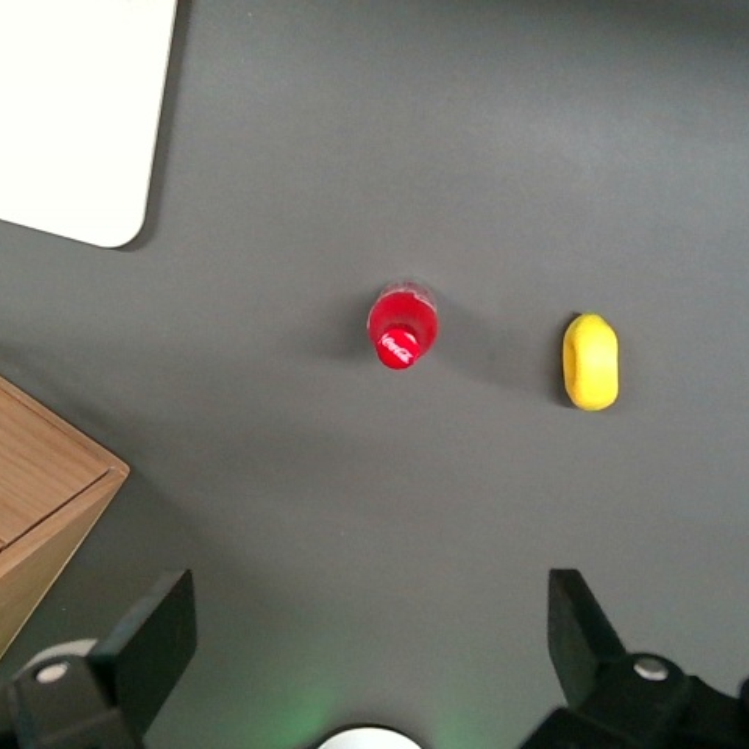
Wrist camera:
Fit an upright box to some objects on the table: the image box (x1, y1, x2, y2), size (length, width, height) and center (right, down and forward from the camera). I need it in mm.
1. red bottle: [367, 281, 438, 370]; [44, 43, 187]; [23, -49, 450] mm
2. yellow object: [562, 314, 618, 410]; [78, 40, 49]; [184, -15, 518] mm

